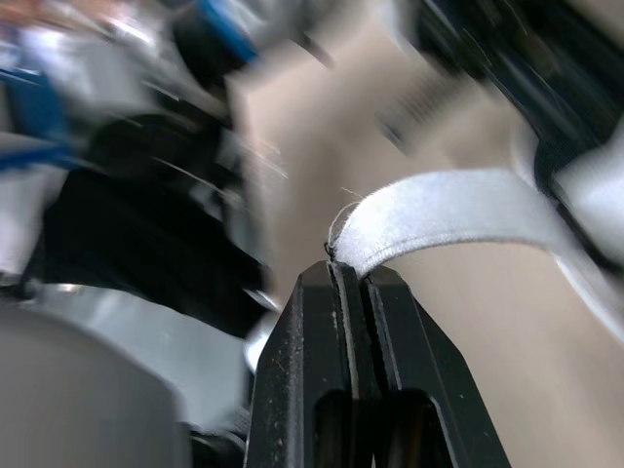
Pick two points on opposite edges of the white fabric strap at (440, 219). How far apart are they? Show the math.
Actual size ≈ 4.7 cm
Opposite edges: (342, 231), (551, 206)
Size in the image = √((551 - 342)² + (231 - 206)²) = 210 px
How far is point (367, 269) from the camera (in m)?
0.075
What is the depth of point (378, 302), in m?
0.069
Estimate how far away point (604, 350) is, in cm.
11.9
